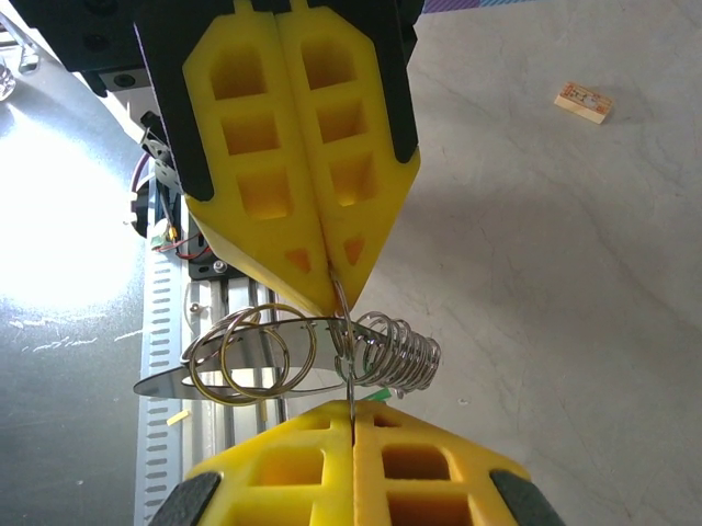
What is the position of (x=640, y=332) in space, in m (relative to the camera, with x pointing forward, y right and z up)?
(0.420, 0.289, -0.067)

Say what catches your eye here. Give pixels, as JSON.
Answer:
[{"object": "keyring", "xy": [342, 329]}]

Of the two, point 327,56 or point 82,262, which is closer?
point 327,56

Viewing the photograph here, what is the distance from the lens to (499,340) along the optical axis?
1.380 feet

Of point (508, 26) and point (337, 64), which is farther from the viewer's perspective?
point (508, 26)

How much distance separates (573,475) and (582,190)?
0.298 meters

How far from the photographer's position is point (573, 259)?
0.452 meters

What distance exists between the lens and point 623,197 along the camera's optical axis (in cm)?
47.8

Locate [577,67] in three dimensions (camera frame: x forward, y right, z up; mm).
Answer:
(555, 301, 257)

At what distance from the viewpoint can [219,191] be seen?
0.279ft

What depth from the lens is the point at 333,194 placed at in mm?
91

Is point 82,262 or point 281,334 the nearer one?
point 281,334

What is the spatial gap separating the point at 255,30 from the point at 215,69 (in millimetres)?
11

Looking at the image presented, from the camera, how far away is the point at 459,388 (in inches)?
15.93

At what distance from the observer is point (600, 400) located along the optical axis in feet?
1.301

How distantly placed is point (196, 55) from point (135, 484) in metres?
0.412

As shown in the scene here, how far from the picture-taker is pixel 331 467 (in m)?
0.066

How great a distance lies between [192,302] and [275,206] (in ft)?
1.239
